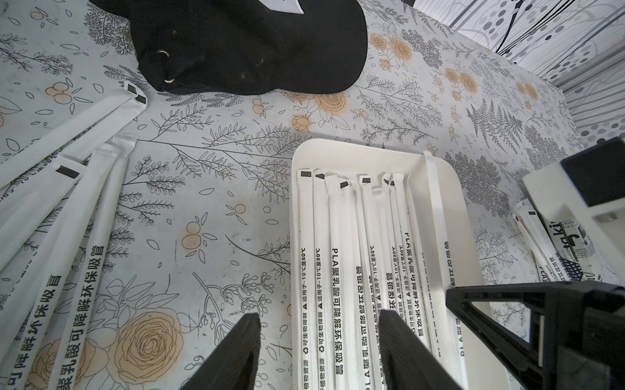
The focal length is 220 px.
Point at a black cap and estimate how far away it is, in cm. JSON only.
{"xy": [253, 44], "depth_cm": 18.3}
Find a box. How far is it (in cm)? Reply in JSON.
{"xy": [357, 273], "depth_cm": 19.5}
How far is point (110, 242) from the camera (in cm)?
14.7
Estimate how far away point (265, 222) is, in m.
0.19
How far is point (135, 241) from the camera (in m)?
0.15
